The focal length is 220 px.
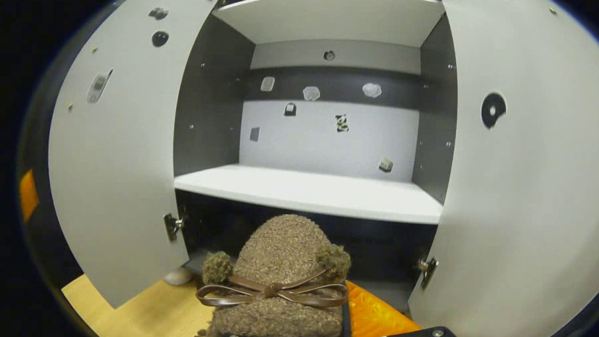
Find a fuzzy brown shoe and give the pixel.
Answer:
(282, 270)

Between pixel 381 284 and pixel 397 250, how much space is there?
0.152 m

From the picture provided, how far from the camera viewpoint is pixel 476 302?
0.342 ft

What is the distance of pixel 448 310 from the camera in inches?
5.64

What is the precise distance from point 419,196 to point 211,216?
48.0 cm

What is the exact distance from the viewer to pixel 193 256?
0.400 meters

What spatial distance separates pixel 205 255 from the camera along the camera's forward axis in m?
0.413

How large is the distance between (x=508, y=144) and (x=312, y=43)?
1.941 ft

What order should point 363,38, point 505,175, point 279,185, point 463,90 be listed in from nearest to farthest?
point 505,175 < point 463,90 < point 279,185 < point 363,38

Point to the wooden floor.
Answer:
(147, 330)

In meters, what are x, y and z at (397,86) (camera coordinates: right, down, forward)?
(0.252, -0.255, 0.485)

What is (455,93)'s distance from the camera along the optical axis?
0.252 m

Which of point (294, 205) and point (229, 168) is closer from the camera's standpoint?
point (294, 205)

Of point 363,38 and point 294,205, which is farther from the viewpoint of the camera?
point 363,38

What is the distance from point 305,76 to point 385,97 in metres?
0.230

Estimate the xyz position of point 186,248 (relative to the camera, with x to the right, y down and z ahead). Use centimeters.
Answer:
(-25.8, 19.2, 39.1)

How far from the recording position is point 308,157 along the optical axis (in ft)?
1.902

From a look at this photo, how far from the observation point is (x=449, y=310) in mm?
141

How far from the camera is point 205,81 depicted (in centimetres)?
41.8
